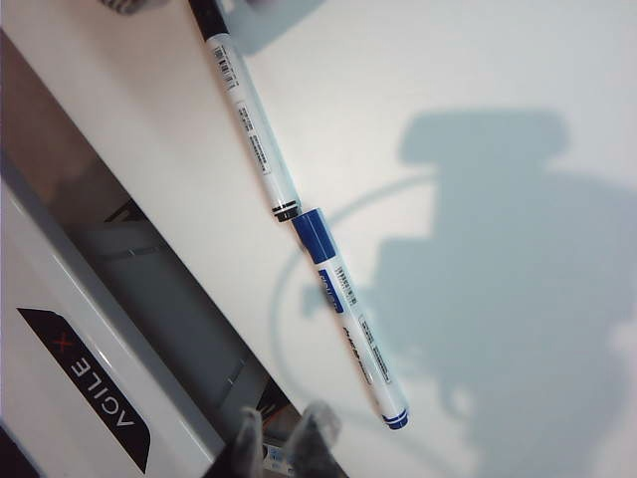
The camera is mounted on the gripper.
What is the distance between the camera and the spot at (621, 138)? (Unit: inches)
10 inches
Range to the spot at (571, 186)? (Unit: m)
0.25 metres
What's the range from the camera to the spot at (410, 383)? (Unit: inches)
11 inches
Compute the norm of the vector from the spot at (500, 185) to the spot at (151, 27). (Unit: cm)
23 centimetres
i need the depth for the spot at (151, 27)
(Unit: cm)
28 centimetres
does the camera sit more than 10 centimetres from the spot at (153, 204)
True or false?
True
